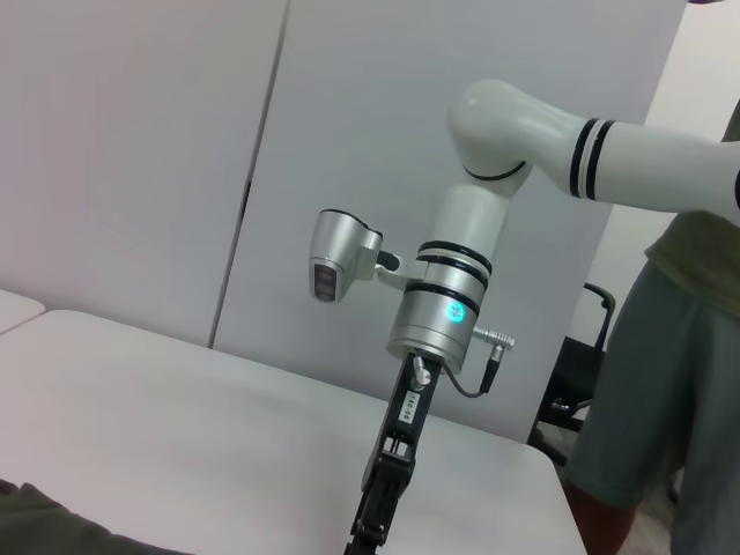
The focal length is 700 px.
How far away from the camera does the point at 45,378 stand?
0.641 m

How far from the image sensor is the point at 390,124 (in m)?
0.747

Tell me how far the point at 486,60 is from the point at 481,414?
39.3 cm

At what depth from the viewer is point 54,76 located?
0.753m

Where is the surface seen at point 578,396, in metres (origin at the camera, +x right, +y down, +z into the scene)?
(0.644, 0.341, 2.110)

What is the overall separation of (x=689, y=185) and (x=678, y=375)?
49.7 centimetres

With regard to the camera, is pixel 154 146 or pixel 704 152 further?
pixel 154 146

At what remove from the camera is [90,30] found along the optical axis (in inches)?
29.09

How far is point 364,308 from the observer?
0.798m

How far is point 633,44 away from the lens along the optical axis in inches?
28.19

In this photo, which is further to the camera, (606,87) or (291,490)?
(606,87)

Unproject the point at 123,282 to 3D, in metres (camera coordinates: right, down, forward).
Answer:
(-0.272, 0.001, 0.807)

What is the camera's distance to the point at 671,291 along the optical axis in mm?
874

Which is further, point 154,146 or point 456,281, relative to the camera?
point 154,146

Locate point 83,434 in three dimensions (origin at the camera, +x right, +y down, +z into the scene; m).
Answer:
(-0.224, 0.123, 0.573)

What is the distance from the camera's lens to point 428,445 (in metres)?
0.724

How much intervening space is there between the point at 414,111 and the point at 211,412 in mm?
369

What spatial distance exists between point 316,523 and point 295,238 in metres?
0.338

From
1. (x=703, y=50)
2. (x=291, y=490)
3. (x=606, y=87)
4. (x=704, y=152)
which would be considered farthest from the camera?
(x=703, y=50)

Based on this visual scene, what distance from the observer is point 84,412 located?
1.983ft

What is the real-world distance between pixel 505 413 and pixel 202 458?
378 mm

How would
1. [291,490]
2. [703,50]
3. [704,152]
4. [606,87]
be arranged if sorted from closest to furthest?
[704,152]
[291,490]
[606,87]
[703,50]

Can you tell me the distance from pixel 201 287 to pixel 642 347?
562 mm
